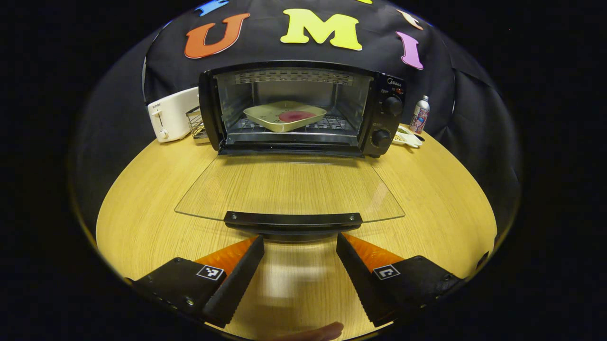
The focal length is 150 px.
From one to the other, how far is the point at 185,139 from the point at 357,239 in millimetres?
500

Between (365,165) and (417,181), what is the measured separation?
0.122 meters

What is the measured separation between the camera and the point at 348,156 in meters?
0.269

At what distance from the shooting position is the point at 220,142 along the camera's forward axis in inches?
9.95

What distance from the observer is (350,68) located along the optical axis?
16.2 cm

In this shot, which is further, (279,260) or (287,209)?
(287,209)

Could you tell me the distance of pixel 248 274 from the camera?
88mm

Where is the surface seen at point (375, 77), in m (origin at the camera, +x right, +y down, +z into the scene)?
(0.114, -0.167, 0.165)

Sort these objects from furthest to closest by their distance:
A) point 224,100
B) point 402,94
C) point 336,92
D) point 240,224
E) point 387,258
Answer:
point 336,92, point 224,100, point 402,94, point 240,224, point 387,258

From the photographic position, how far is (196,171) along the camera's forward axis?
0.249 m

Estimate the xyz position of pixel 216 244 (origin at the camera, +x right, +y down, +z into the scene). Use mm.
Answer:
(-103, 97, 146)

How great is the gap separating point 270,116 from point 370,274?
0.326 m

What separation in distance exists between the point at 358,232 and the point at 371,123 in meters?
0.193

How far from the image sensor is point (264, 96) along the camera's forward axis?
41.2cm

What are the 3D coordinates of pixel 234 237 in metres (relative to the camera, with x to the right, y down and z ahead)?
(-0.081, 0.087, 0.158)

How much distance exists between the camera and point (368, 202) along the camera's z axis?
20.5 centimetres

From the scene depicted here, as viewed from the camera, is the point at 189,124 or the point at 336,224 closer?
the point at 336,224

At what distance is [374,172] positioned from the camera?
0.260 metres

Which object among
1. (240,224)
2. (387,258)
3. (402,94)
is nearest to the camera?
(387,258)

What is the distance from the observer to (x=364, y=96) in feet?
0.672

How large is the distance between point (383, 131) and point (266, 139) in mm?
211

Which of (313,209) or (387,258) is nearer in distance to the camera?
(387,258)

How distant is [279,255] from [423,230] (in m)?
0.211
